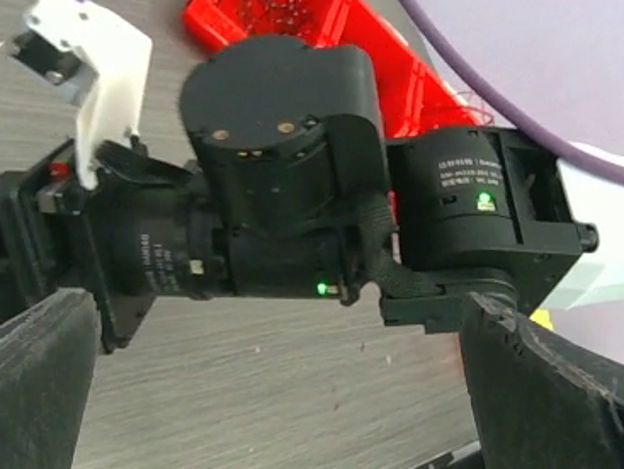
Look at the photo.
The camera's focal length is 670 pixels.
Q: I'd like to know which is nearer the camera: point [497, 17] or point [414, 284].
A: point [414, 284]
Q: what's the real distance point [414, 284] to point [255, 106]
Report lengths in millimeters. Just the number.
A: 95
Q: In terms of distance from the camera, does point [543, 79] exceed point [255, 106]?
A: Yes
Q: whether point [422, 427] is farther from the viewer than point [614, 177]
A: Yes
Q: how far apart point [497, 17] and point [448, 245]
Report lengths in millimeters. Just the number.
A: 827
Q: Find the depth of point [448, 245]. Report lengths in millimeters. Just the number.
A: 257
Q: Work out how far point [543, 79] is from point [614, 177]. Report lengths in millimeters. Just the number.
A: 719
